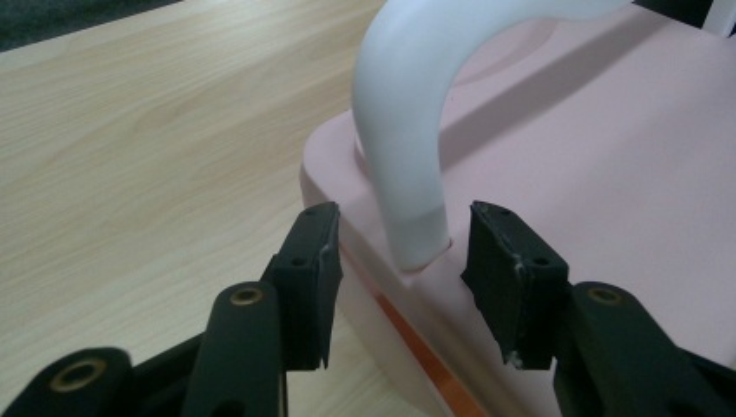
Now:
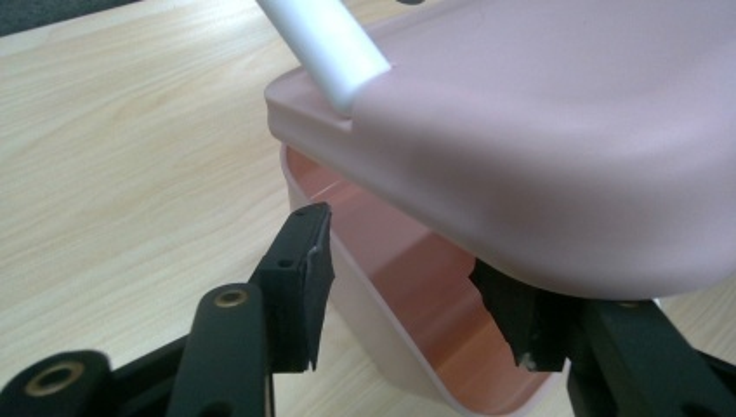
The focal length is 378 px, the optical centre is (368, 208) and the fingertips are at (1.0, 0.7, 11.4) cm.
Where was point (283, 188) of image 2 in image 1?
[298, 200]
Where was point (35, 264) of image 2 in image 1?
[61, 275]
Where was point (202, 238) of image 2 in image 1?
[220, 251]
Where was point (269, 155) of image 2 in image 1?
[285, 167]
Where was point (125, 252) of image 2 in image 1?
[147, 264]
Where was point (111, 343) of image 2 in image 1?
[133, 349]
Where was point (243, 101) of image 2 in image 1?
[260, 112]
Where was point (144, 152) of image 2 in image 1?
[164, 163]
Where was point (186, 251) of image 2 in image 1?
[205, 263]
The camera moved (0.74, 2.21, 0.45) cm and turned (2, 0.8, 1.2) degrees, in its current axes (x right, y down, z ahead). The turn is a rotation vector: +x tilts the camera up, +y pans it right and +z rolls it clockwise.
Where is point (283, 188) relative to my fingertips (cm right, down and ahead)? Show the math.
Match in image 1: (298, 200)
Lens distortion: small
Corrected for the turn = (298, 200) rotated by (-2, -0.8, -1.2) degrees = (293, 215)
Parallax in y = 215 - 188 = 27 px
Pixels from centre = 215 - 208 = 7 px
Depth = (focal length * move down - pixels from centre * move ahead) / parallax = (378 * 2.21 - 7 * 0.45) / 27 = (835.38 - 3.15) / 27 = 832.23 / 27 = 30.8 cm
Right of the camera = (x - centre x) * depth / focal length = (283 - 368) * 30.8 / 378 = -6.9 cm
Down from the camera = (y - centre y) * depth / focal length = (188 - 208) * 30.8 / 378 = -1.6 cm
From the fingertips = (right, down, depth) - fingertips = (-6.9, -1.6, 30.8) - (1.0, 0.7, 11.4) = (-7.9, -2.3, 19.4) cm
Would closing now pinch that exact spot? no
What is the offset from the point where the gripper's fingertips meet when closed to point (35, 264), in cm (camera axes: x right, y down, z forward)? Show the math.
Match in image 1: (61, 275)
Lens distortion: small
Corrected for the turn = (61, 275) rotated by (-2, -0.8, -1.2) degrees = (52, 296)
Parallax in y = 296 - 264 = 32 px
Pixels from centre = 296 - 208 = 88 px
Depth = (focal length * move down - pixels from centre * move ahead) / parallax = (378 * 2.21 - 88 * 0.45) / 32 = (835.38 - 39.6) / 32 = 795.78 / 32 = 24.9 cm
Right of the camera ≈ -22.2 cm
Down from the camera ≈ 3.7 cm
From the fingertips = (right, down, depth) - fingertips = (-22.2, 3.7, 24.9) - (1.0, 0.7, 11.4) = (-23.2, 3.0, 13.5) cm
Would closing now pinch that exact spot? no
